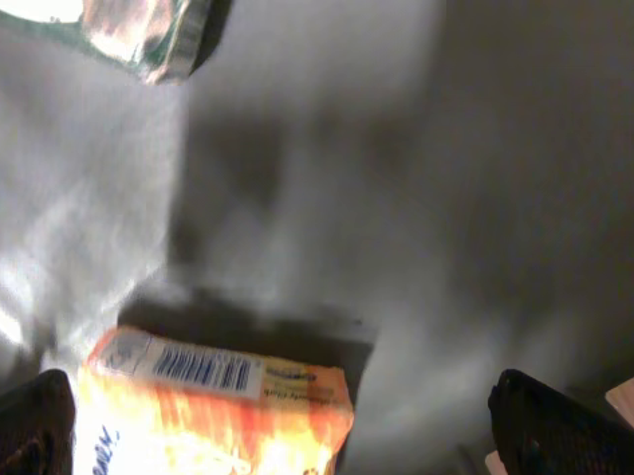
Right now, the green packet @ column 138, row 34 is 8.0 cm from the gripper tips.
